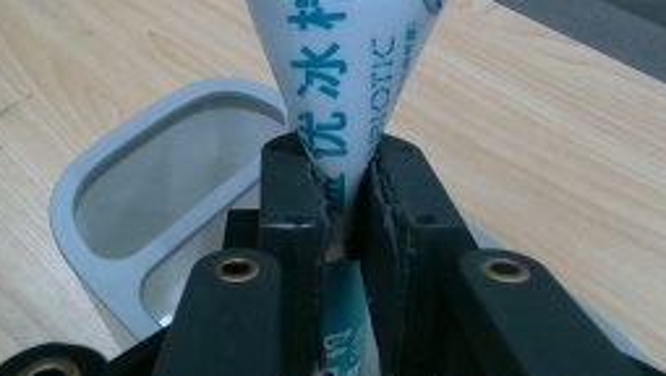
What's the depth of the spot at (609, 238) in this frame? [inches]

11.6 inches

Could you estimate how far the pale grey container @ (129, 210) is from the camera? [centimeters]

17.0 centimeters

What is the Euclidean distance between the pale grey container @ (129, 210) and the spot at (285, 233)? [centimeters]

10.7 centimeters

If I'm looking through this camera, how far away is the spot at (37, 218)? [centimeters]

25.7 centimeters

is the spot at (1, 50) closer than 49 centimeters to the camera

yes

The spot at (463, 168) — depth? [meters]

0.309 meters

